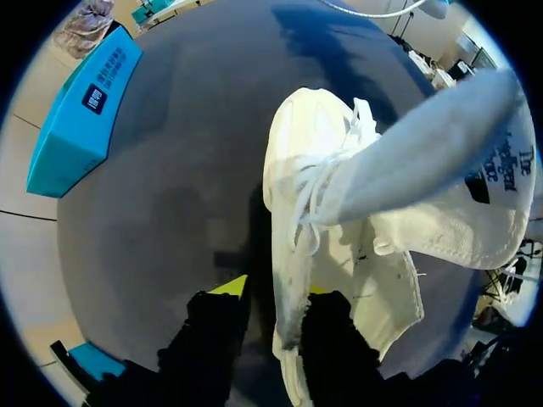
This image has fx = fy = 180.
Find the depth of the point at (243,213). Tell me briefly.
I'd estimate 17.9 centimeters.
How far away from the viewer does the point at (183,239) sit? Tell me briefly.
Estimated at 18.0 centimeters.
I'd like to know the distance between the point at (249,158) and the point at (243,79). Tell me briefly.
Around 12.7 centimeters.
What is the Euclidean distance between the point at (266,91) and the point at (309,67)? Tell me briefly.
I'd say 8.1 centimeters.
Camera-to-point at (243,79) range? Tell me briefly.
It's roughly 20.1 centimeters from the lens.
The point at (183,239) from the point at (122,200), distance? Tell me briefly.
About 12.6 centimeters apart.
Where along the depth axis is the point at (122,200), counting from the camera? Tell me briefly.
Around 19.4 centimeters.
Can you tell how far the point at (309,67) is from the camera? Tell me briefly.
Its depth is about 19.7 centimeters.
